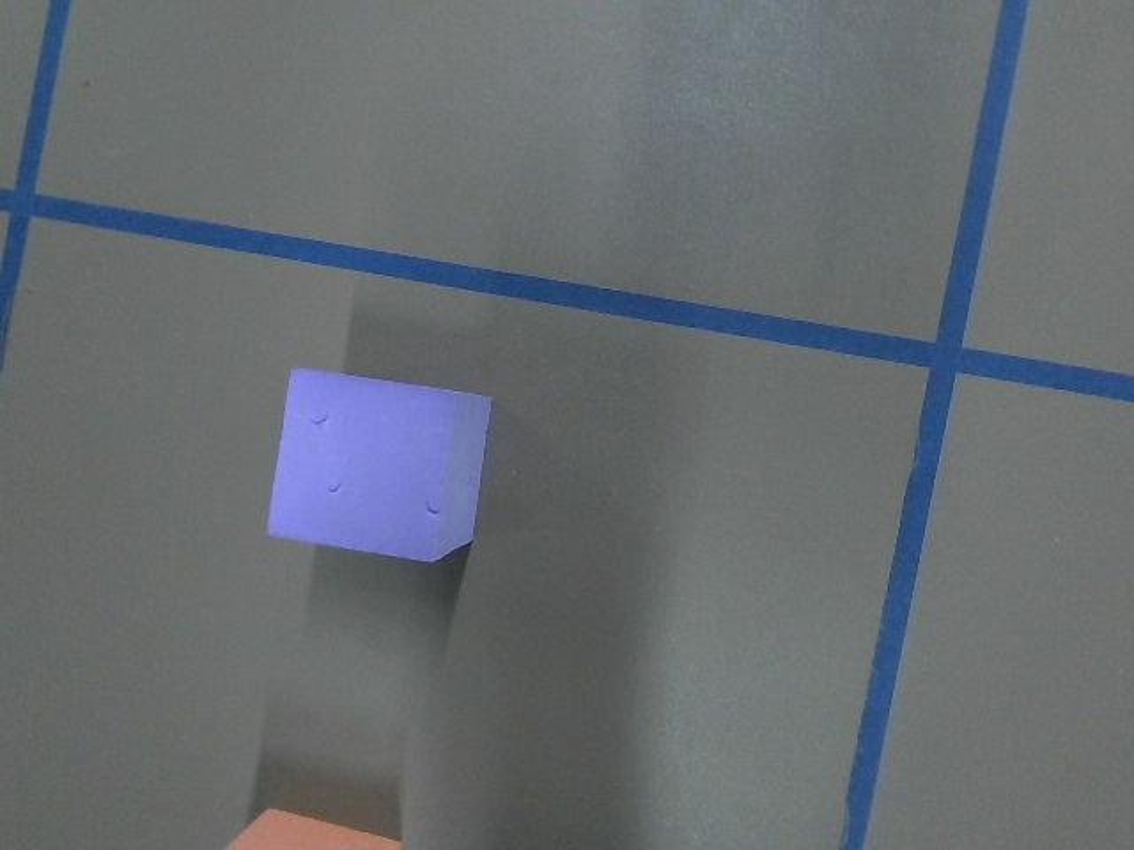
The purple block: how wide?
Options: 2.0 cm | 3.9 cm | 7.7 cm | 15.2 cm
Answer: 7.7 cm
From the camera, how far is the purple block?
Options: 72.0 cm | 28.6 cm | 45.4 cm | 18.1 cm
Answer: 28.6 cm
